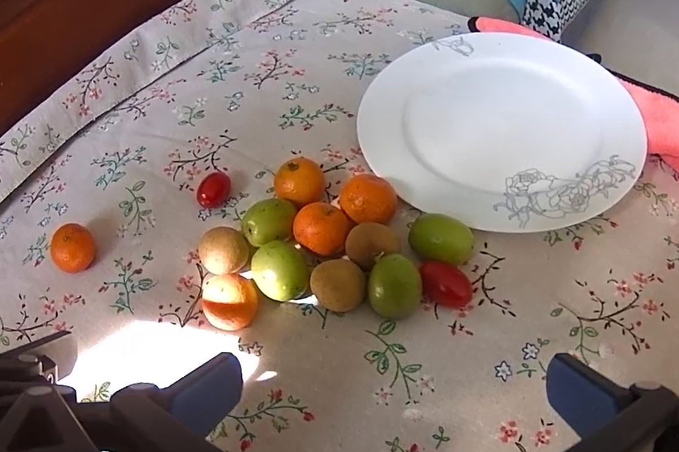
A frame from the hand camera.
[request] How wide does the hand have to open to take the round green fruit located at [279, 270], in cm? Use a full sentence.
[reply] Width-wise, the round green fruit located at [279, 270] comes in at 2.9 cm.
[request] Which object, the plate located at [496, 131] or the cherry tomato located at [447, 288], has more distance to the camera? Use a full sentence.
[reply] Out of the plate located at [496, 131] and the cherry tomato located at [447, 288], the one further from the camera is the plate.
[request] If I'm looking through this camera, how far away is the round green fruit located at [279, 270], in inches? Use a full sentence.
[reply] The distance between the lens and the round green fruit located at [279, 270] is 9.4 in.
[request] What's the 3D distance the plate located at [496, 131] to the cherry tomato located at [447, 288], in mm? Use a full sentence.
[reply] As the crow flies, the plate located at [496, 131] to the cherry tomato located at [447, 288] is 138 mm.
